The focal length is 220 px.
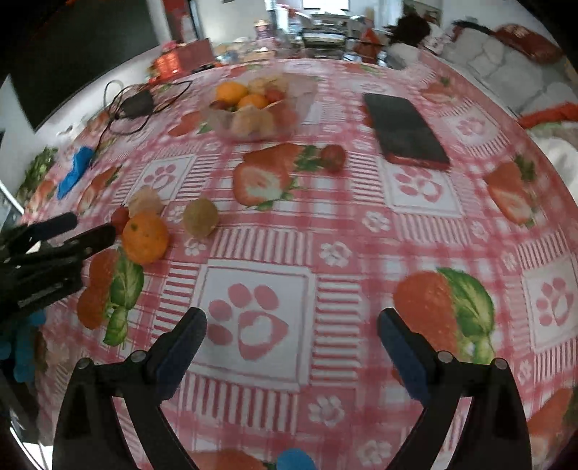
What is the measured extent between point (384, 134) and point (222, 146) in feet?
0.55

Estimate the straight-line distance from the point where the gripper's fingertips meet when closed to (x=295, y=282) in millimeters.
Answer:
15

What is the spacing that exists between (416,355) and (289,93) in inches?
10.52

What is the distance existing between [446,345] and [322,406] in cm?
8.1

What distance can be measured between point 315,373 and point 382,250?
0.283 ft

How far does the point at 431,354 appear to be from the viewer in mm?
66

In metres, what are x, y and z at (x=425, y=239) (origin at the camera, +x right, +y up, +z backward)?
(0.095, 0.005, -0.138)

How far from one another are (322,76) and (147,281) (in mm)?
411

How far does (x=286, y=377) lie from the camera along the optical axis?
103mm

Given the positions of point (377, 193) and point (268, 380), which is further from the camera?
point (377, 193)

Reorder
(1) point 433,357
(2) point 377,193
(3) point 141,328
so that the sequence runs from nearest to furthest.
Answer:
(1) point 433,357
(3) point 141,328
(2) point 377,193

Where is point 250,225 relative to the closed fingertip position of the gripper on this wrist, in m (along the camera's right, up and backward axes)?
(-0.030, 0.051, -0.023)

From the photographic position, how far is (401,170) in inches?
6.87

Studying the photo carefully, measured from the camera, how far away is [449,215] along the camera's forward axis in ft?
0.48

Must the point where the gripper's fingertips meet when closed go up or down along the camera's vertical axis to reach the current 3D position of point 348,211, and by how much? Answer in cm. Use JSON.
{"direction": "up", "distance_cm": 6.2}

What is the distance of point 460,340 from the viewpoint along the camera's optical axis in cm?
10.0

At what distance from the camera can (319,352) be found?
0.357 ft

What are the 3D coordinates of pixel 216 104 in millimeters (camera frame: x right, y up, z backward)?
(-79, 150, -191)

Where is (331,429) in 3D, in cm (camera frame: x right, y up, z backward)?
(2.1, -9.5, -8.6)

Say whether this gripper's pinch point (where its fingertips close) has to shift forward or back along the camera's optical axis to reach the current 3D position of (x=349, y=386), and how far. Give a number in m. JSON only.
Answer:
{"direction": "back", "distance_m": 0.031}

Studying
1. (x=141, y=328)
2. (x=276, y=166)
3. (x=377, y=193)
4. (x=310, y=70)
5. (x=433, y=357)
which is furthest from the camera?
(x=310, y=70)

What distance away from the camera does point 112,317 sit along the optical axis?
0.401ft

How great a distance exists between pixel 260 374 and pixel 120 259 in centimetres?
14.6

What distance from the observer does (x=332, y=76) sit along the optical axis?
0.31 meters

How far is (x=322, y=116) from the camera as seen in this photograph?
0.23 metres

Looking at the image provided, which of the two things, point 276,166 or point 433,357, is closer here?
point 433,357
